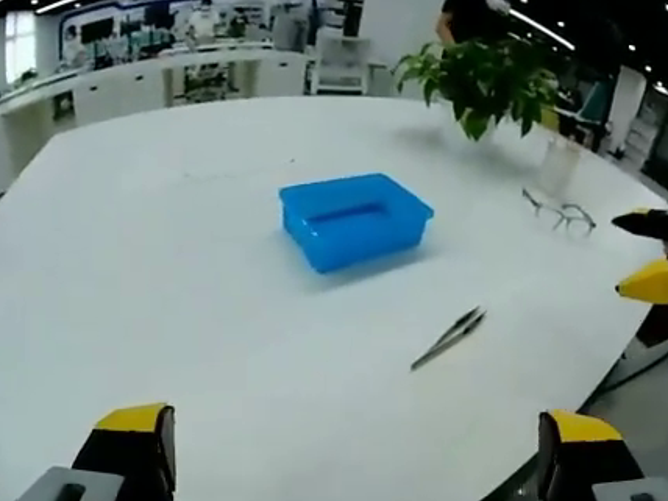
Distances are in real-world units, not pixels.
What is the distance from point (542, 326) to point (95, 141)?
1027 millimetres

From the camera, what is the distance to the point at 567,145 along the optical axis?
57.8 cm

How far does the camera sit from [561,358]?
293 millimetres

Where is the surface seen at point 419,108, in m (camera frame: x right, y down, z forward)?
(0.309, -0.531, 1.122)

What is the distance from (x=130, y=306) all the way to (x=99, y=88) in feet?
8.48

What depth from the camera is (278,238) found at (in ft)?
1.38

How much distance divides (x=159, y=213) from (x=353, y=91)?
2755mm

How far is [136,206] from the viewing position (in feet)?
1.48

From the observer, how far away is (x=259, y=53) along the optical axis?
7.878 feet

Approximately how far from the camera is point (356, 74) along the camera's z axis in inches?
105.54

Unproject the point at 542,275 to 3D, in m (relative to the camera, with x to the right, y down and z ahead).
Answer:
(0.299, 0.036, 0.408)

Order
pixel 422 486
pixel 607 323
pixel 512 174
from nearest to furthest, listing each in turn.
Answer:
pixel 422 486, pixel 607 323, pixel 512 174

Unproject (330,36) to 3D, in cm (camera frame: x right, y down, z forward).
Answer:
(-7.0, -185.0, 243.4)

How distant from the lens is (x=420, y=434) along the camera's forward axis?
23.2 cm

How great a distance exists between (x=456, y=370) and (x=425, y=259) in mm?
164

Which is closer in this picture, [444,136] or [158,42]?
[444,136]

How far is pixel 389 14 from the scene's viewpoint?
285.1 centimetres

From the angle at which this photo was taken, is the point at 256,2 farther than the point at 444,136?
Yes

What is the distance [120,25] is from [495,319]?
5821 millimetres

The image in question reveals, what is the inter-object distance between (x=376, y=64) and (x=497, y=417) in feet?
10.07

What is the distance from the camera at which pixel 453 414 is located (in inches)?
9.70

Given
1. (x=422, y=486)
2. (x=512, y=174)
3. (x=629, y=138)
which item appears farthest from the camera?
(x=629, y=138)
